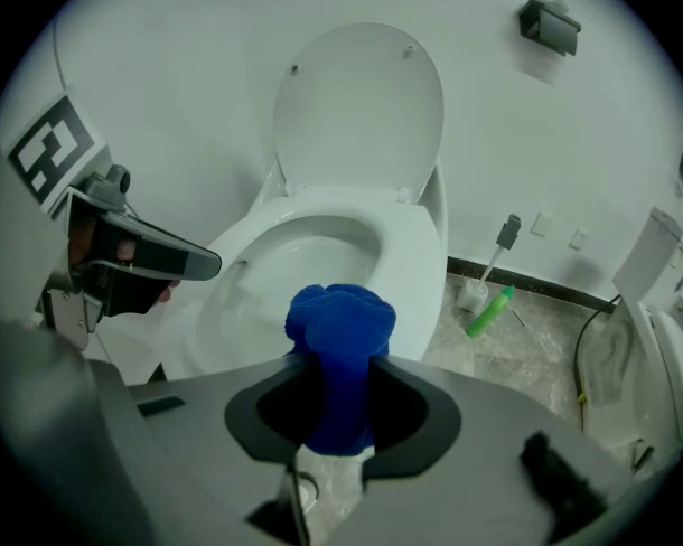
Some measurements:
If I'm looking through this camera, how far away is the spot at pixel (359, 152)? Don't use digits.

Twelve inches.

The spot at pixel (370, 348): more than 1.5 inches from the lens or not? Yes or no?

Yes.

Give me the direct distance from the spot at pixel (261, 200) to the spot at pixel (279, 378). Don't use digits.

Sixteen inches.

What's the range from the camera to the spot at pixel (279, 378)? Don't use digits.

Three inches.

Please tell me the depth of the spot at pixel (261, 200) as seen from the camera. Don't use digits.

Fourteen inches.

